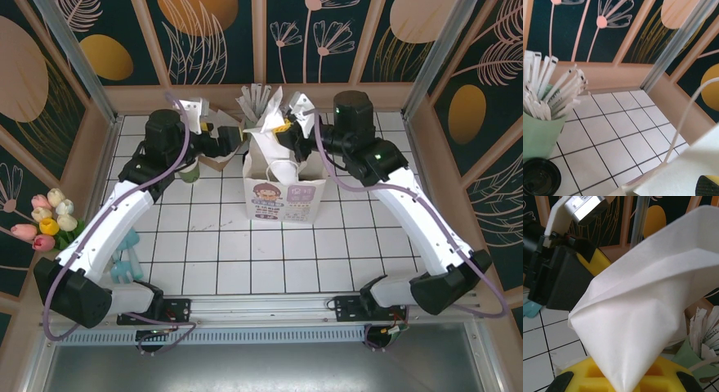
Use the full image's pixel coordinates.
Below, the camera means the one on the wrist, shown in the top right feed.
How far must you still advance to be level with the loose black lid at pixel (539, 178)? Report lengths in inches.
about 9.0 in
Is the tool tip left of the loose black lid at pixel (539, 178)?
no
